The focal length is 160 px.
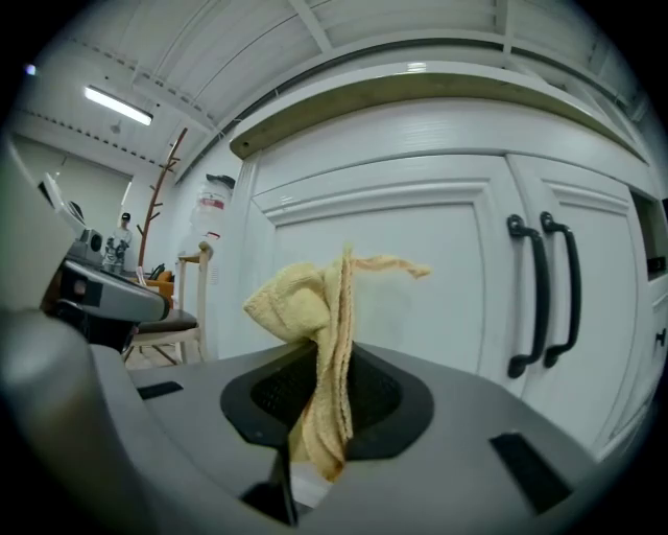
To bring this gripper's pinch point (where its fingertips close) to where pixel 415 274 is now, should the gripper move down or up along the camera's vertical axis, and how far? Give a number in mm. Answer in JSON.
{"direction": "up", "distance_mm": 46}

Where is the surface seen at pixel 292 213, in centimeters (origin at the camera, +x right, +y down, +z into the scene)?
(-4.3, -5.3, 15.7)

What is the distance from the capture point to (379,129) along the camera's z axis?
0.13 meters

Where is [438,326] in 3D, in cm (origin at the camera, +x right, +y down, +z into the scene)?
(7.7, 4.5, 9.9)

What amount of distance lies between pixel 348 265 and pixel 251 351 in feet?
0.50

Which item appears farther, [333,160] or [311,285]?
[333,160]

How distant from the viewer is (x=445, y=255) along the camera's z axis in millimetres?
104

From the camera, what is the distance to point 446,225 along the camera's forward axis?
0.11m

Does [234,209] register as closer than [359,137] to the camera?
No

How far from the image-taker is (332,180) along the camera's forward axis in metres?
0.14

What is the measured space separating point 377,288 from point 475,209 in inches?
4.06

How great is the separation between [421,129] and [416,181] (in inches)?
2.65

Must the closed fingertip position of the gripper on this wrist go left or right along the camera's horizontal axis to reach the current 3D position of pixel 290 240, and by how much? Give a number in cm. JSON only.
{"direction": "left", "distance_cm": 3.8}

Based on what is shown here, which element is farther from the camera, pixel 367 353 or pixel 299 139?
pixel 299 139

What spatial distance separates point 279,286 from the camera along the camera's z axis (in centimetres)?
11.3

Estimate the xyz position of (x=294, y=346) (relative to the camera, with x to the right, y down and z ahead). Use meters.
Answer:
(-0.026, 0.054, 0.095)

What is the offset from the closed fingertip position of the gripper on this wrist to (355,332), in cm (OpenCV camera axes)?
(2.4, 0.2, 1.5)

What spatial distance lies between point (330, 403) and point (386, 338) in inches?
2.59

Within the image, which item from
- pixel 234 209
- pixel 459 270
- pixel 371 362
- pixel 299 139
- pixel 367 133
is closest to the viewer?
pixel 371 362

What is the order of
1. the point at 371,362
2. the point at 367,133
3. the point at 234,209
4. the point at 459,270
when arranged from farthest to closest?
the point at 234,209
the point at 367,133
the point at 459,270
the point at 371,362

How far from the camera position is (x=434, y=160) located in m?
0.11

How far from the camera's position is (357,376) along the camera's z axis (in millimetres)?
81

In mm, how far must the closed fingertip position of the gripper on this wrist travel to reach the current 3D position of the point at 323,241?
83

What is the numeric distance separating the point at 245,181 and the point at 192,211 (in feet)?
3.75

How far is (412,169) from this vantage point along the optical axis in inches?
4.58

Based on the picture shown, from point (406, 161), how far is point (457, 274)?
10.5 cm

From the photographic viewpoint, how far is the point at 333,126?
156 millimetres
